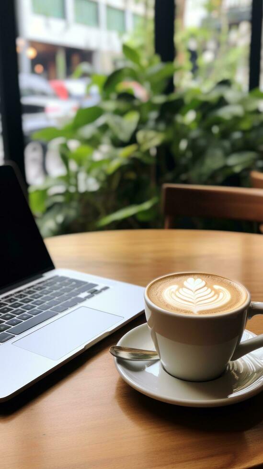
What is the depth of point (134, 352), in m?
0.448
